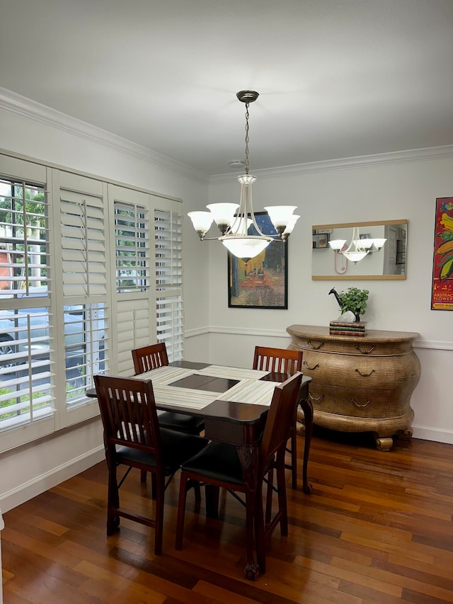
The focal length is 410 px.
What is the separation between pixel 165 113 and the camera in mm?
2850

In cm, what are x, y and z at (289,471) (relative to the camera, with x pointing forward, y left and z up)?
(326, -49, -134)

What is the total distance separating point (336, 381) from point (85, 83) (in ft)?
9.46

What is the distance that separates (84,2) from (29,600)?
8.68 ft

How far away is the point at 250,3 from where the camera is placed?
1.67 metres

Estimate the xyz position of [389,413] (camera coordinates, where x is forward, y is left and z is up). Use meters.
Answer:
(3.55, -1.40, -0.96)

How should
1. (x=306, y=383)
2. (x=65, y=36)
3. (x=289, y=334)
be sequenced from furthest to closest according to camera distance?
1. (x=289, y=334)
2. (x=306, y=383)
3. (x=65, y=36)

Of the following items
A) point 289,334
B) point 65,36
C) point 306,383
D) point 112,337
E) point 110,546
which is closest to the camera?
point 65,36

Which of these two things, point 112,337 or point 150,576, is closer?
point 150,576

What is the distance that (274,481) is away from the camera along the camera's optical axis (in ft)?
10.0

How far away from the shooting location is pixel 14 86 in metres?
2.43

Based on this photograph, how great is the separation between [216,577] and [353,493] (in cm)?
124

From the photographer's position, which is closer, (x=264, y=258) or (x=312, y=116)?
(x=312, y=116)

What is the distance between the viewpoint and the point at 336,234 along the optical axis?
4094 mm

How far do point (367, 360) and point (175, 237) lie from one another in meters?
2.17

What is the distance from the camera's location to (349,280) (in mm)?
4051

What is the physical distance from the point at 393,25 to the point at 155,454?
2379mm

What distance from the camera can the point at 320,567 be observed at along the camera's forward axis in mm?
2146

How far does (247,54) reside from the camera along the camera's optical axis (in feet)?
6.77

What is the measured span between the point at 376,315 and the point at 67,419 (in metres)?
2.86

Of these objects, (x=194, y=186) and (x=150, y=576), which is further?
(x=194, y=186)

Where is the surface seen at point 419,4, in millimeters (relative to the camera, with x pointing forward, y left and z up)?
(1682, -785, 1210)

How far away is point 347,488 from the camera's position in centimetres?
295
